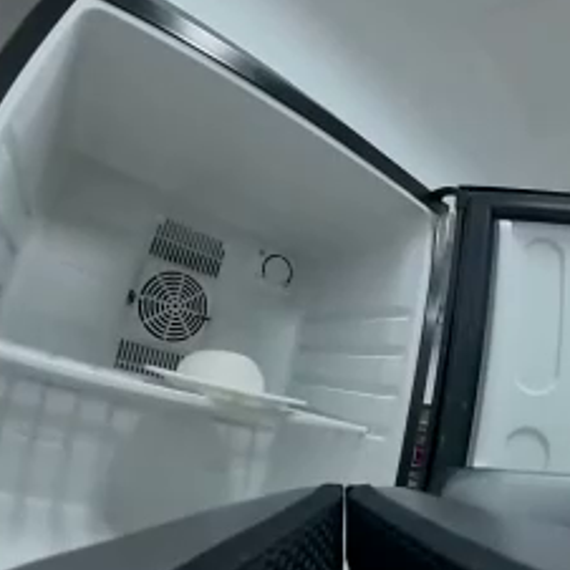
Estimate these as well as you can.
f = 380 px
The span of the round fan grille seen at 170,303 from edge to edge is 81 millimetres.
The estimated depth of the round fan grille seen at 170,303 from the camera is 414 millimetres.
